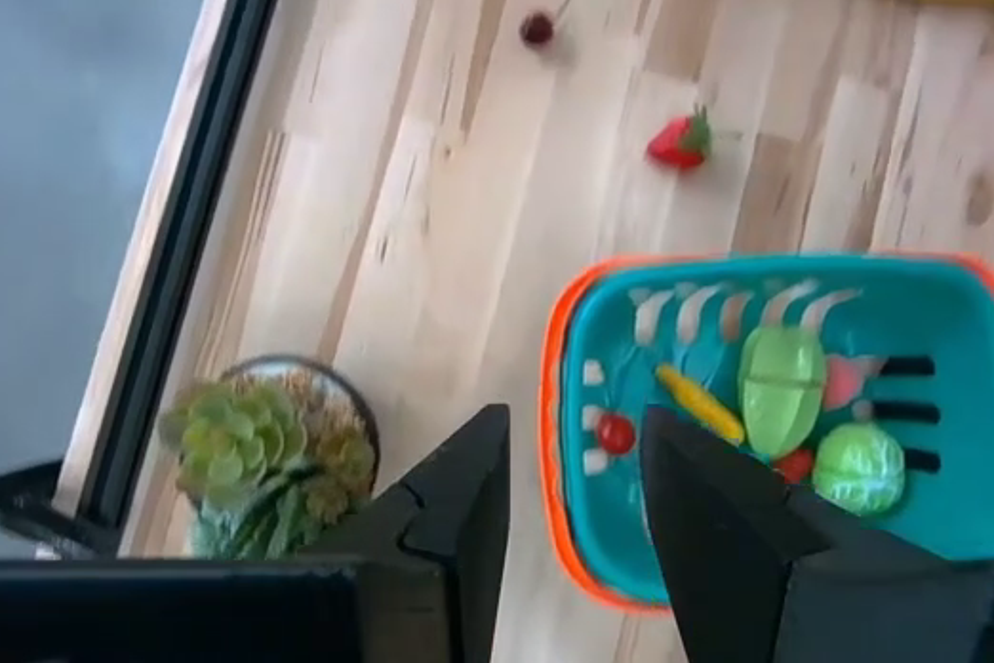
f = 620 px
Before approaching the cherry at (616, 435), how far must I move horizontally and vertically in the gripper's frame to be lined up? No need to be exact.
2 inches right and 5 inches down
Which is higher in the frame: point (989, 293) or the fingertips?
point (989, 293)
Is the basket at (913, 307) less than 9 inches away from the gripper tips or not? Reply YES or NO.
NO
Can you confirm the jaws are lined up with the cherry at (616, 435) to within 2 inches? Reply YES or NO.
NO
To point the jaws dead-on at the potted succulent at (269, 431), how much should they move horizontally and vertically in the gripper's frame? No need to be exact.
5 inches left and 4 inches down
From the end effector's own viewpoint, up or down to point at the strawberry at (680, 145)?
up
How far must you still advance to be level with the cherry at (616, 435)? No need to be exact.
around 9 inches
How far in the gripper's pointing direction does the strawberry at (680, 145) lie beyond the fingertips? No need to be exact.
around 11 inches
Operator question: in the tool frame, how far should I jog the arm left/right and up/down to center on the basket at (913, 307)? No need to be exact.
8 inches right and 2 inches down
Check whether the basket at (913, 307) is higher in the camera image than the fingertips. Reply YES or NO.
YES
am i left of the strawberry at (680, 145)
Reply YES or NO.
YES
